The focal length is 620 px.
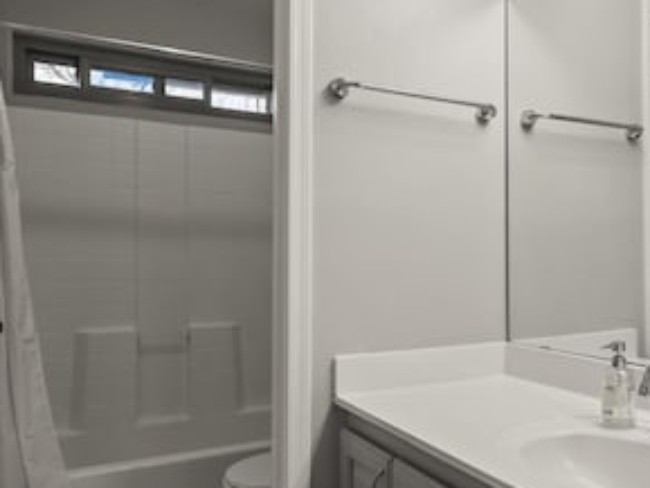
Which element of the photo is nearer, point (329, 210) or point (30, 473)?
point (329, 210)

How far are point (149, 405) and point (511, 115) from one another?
1.96 m

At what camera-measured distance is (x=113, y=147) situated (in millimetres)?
2863

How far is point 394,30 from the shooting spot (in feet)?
5.55

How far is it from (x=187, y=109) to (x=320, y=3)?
4.88 feet

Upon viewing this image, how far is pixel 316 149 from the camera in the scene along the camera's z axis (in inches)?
63.2

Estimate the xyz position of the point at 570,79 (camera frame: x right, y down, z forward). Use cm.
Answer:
(70, -47, 167)

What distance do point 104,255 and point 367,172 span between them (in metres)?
1.56

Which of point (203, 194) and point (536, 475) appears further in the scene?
point (203, 194)

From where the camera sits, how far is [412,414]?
4.48 ft

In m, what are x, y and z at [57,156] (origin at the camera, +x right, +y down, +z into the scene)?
(-1.01, -0.34, 2.79)

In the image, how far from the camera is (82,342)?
9.12 ft

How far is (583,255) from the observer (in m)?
1.61

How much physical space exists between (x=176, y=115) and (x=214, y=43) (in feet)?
1.46

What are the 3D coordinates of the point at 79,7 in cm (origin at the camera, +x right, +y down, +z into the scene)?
(-98, -99, 297)

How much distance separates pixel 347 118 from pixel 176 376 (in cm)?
169

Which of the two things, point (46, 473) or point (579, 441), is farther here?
point (46, 473)

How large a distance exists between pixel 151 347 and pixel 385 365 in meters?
1.51

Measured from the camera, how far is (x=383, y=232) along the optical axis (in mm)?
1658

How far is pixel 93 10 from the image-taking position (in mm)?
2989

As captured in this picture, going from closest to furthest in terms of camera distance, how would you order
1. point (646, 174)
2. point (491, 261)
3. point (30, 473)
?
point (646, 174) < point (491, 261) < point (30, 473)

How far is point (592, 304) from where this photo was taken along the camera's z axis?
1.56 metres

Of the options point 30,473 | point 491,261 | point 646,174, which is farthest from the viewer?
point 30,473
